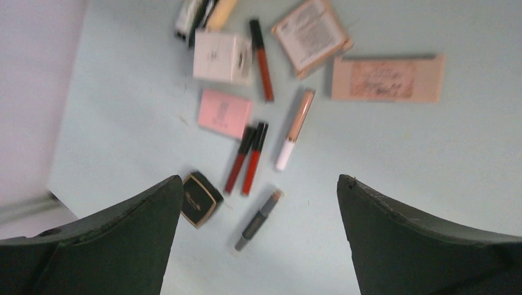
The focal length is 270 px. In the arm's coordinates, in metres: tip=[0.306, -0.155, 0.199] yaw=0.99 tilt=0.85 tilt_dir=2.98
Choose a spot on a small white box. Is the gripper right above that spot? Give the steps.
Small white box: at (223, 48)
Spot straight below the gripper: (325, 146)
Error right in the image ≈ -0.108 m
Error up in the image ≈ 0.112 m
Image right, in the arm's axes = (cos(yaw), sin(yaw)) = (cos(0.99), sin(0.99)) = (0.549, 0.836)
Image up, in the arm's axes = (-sin(yaw), cos(yaw)) = (-0.836, 0.549)
Move = error right · image right + error up · image up = -0.108 · (0.549, 0.836) + 0.112 · (-0.836, 0.549) = (-0.153, -0.029) m
Target = tip + move = (0.306, -0.155) + (-0.153, -0.029) = (0.153, -0.184) m
Length of the move = √((-0.153)² + (-0.029)²) = 0.156 m
Lined up (within 0.02 m)? 0.156 ≥ 0.02, so no
